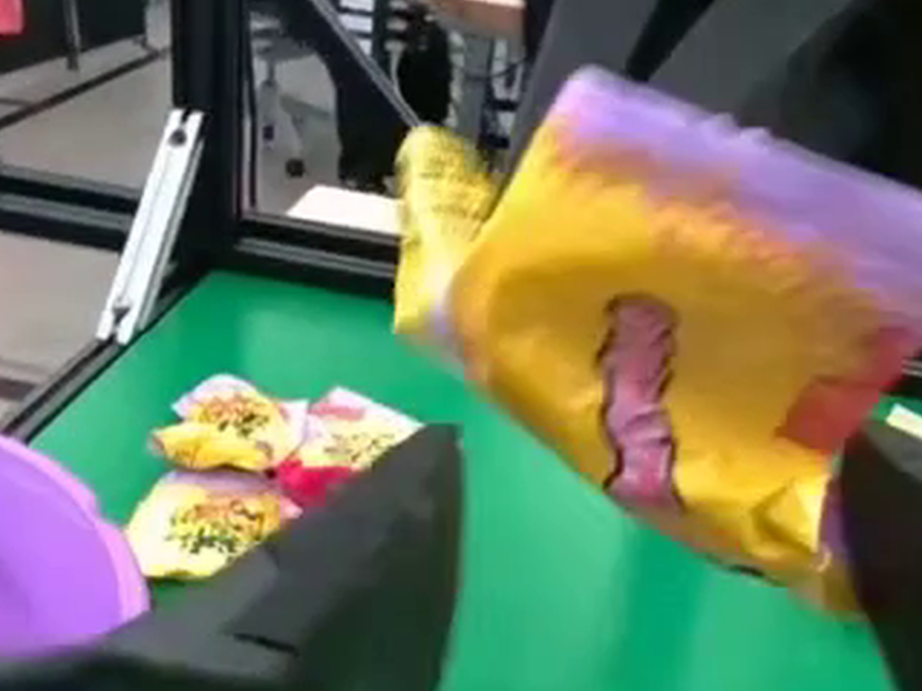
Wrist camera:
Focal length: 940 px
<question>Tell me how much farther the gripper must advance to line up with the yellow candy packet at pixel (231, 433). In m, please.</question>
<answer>roughly 0.29 metres</answer>
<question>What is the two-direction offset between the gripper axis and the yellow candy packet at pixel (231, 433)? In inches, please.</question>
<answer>left 6 inches, down 6 inches</answer>
